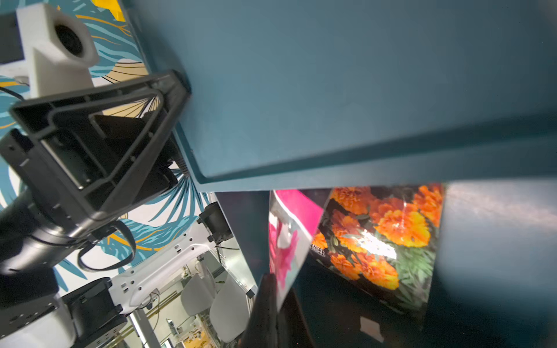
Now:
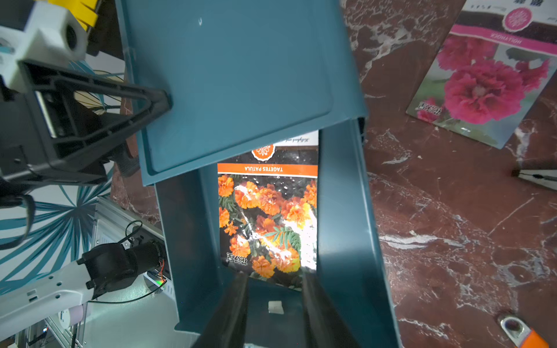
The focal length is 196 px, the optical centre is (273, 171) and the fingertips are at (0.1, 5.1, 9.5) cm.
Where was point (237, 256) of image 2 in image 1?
[313, 244]
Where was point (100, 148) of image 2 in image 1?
[136, 176]
